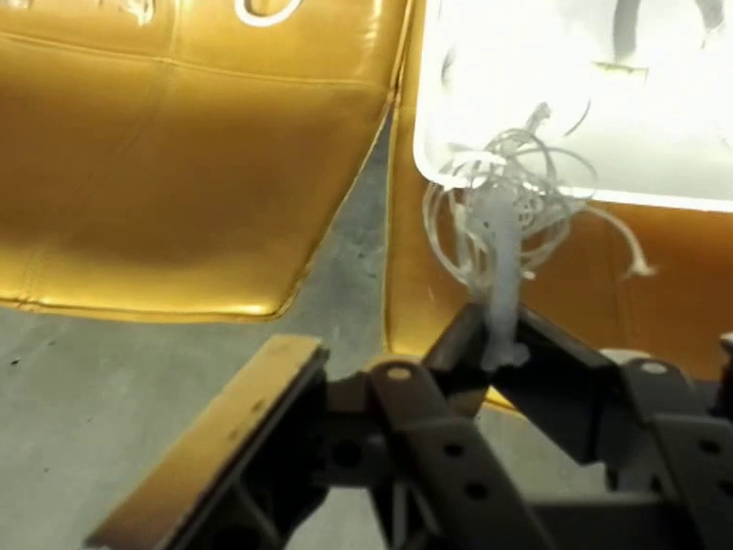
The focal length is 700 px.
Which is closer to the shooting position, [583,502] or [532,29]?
[583,502]

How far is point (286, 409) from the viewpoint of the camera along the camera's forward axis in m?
0.111

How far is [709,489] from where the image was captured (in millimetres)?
88

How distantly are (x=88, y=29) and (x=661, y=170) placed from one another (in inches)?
19.68

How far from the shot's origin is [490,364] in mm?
131

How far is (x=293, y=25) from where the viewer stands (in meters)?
0.594

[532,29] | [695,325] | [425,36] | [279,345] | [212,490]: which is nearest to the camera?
[212,490]

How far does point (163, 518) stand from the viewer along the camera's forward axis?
0.089 metres

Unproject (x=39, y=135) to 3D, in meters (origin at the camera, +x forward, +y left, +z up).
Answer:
(0.560, 0.262, 0.112)

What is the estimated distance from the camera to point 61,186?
0.522 metres

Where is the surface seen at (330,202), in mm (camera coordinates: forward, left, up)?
(503, 26, 53)

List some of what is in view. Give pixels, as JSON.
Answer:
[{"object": "rope", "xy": [504, 262]}]

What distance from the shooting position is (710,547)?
0.247 ft

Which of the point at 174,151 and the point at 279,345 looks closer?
the point at 279,345

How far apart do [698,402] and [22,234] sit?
475 millimetres

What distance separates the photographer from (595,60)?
55.9cm

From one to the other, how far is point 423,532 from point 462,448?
13 mm

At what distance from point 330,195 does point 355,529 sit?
40.2 cm
